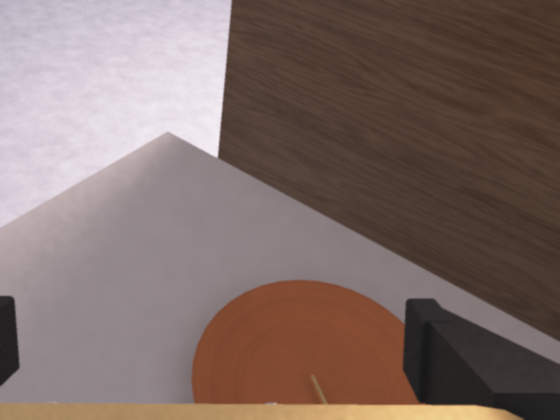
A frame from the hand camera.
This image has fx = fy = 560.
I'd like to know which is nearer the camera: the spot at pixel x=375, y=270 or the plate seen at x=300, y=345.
the plate seen at x=300, y=345
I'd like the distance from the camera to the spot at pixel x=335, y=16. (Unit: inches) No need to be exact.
25 inches
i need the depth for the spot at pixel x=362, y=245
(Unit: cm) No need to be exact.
58 centimetres
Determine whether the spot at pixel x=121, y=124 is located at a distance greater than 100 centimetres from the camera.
yep
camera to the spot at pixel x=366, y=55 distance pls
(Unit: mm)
628 millimetres
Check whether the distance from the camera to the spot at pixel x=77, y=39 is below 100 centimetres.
nope
